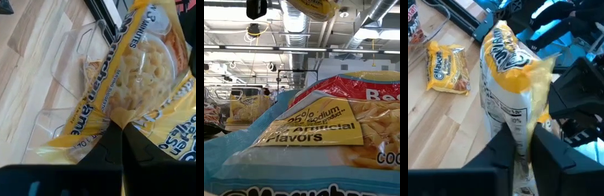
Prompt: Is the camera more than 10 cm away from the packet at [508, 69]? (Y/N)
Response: N.

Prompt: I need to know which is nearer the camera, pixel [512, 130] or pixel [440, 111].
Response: Pixel [512, 130].

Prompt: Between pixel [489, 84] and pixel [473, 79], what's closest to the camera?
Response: Pixel [489, 84].

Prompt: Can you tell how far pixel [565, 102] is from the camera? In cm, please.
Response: 18.8 cm.

